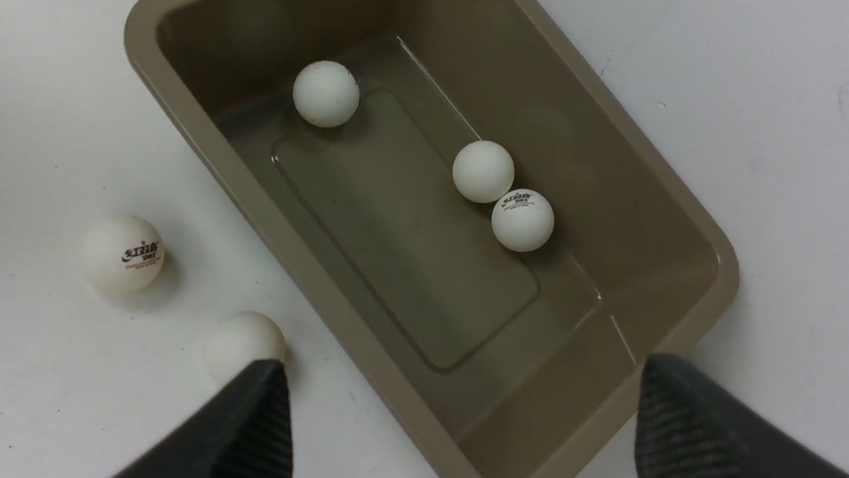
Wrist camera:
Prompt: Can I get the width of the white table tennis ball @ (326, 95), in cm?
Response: 4.0

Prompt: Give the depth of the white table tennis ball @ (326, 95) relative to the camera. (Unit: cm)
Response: 43.9

